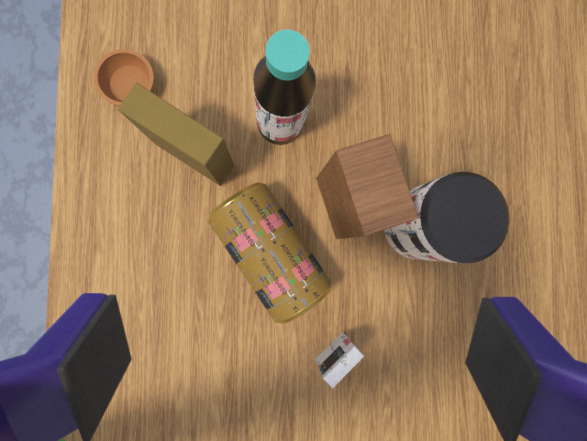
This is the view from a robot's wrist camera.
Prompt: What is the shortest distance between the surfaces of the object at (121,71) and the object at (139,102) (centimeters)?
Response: 2.8

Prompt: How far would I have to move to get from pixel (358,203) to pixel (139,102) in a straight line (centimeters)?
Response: 18.6

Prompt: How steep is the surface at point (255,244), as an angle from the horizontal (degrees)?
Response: 13

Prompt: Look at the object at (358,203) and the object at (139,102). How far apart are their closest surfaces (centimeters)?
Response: 8.7

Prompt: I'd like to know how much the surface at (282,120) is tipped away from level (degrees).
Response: 90

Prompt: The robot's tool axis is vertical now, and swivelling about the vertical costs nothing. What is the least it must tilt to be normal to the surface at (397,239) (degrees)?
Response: 90

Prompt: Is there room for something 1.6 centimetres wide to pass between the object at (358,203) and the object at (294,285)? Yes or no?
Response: yes

